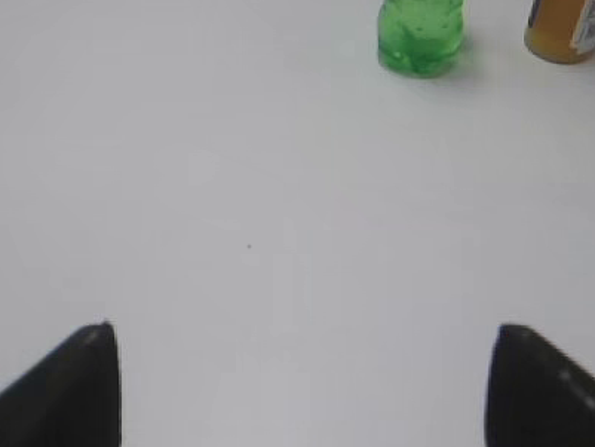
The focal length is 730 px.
Pixel (362,5) appears at a camera distance of 21.3 inches.
The distance from pixel (339,300) to pixel (534,325) is 3.8 inches.
Measured from the camera, pixel (534,325) is 14.4 inches away.
